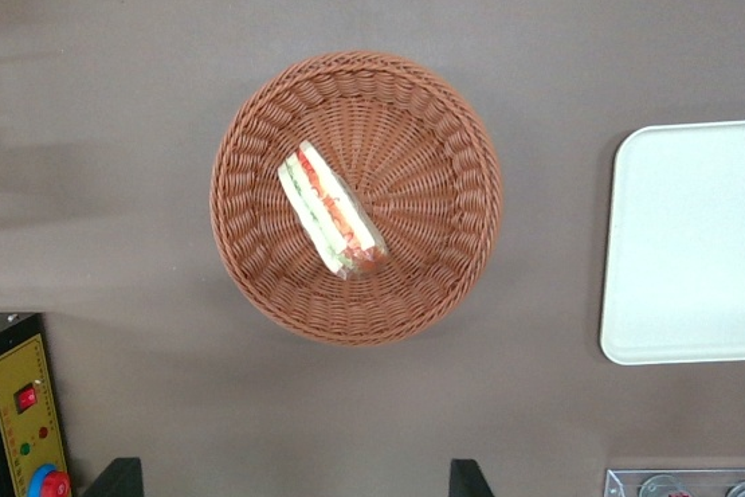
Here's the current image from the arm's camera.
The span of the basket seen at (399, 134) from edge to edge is 29 cm.
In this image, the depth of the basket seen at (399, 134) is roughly 54 cm.
